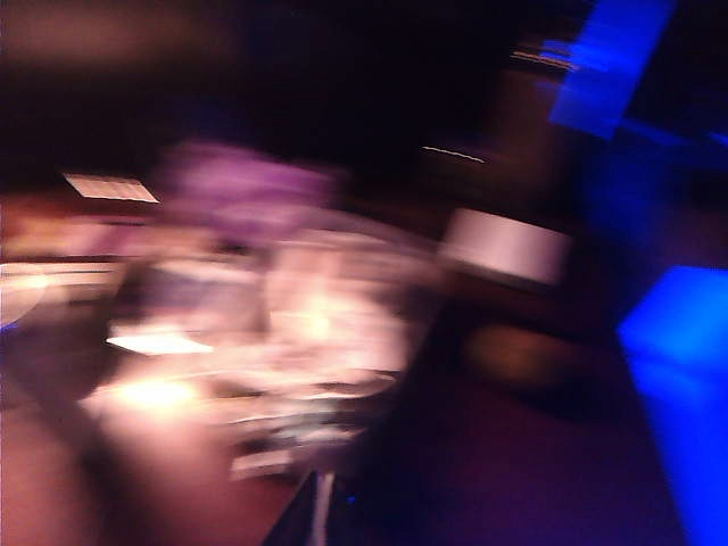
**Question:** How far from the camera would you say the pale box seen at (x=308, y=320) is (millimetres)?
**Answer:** 460mm

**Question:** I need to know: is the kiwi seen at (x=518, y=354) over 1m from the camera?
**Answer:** no

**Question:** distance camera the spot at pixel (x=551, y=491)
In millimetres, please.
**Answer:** 445mm

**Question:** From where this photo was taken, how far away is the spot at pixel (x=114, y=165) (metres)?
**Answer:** 0.646m

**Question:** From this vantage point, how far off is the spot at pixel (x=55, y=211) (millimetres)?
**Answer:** 597mm

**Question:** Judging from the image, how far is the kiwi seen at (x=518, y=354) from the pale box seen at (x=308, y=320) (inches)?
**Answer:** 8.5in

